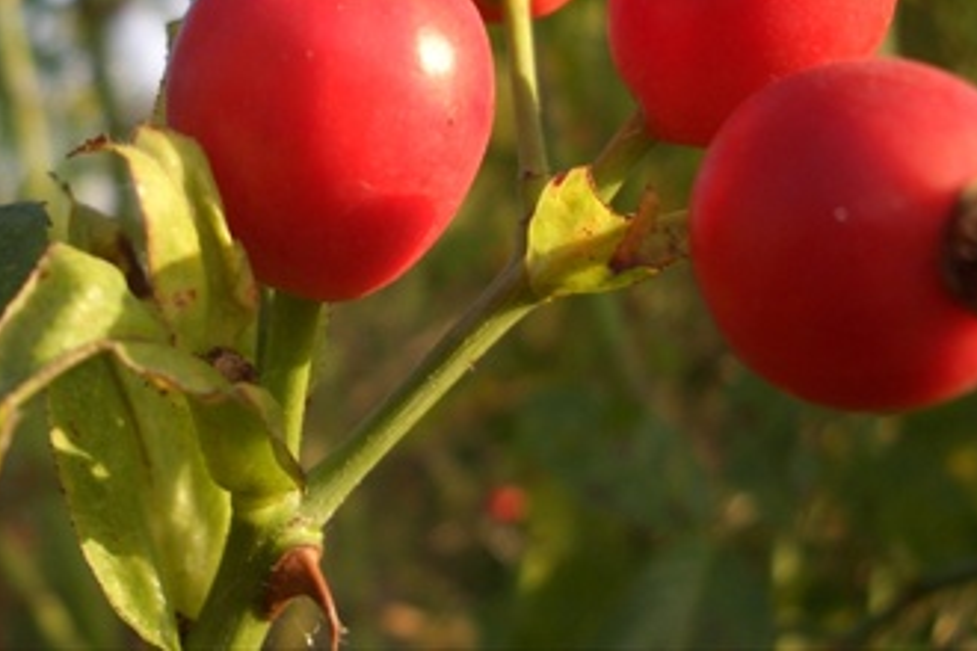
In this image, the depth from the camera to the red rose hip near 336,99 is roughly 9 cm.
